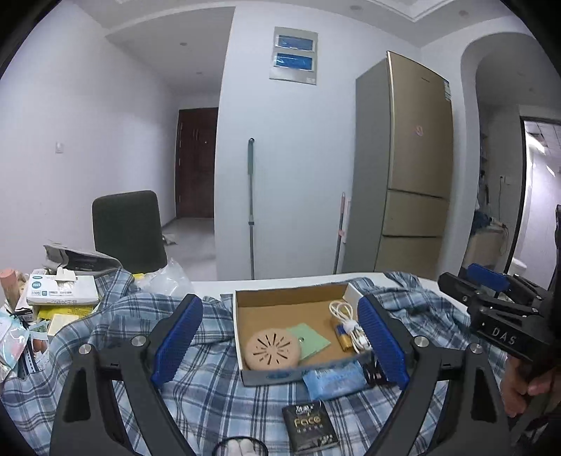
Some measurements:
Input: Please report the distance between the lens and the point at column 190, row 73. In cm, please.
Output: 227.8 centimeters.
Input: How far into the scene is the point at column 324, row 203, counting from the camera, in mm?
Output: 1484 millimeters.
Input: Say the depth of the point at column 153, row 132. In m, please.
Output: 2.504 meters.
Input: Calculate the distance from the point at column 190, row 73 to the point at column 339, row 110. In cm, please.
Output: 249.7 centimeters.
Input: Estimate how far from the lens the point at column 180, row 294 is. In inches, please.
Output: 14.5 inches.
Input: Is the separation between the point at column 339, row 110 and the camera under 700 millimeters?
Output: No.
